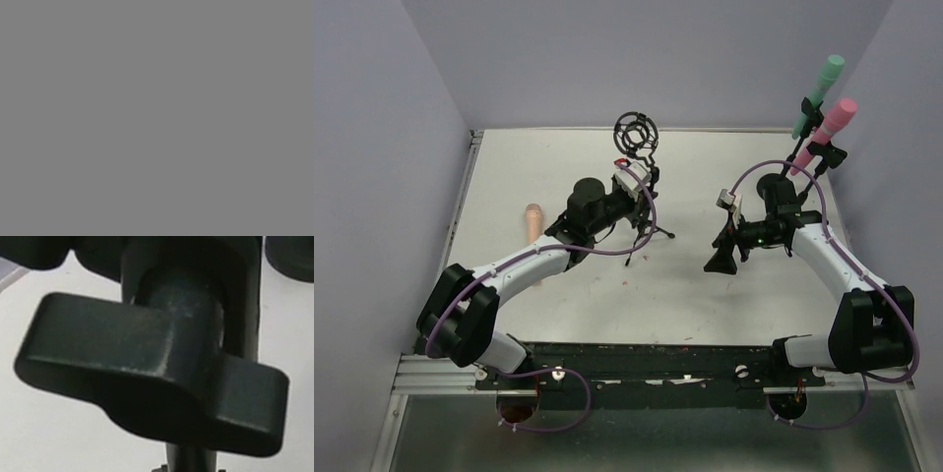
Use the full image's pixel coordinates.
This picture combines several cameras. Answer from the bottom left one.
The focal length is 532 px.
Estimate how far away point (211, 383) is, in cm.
9.2
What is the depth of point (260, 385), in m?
0.10
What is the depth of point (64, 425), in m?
0.45
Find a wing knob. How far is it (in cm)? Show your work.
Location: (153, 377)
Edges: (42, 301), (285, 409)
Apparent span = √((285 - 42)² + (409 - 301)²) = 266 px
Actual span ≈ 4.6 cm
Distance = focal length × actual span / apparent span = 532 × 4.6 / 266 = 9.2 cm
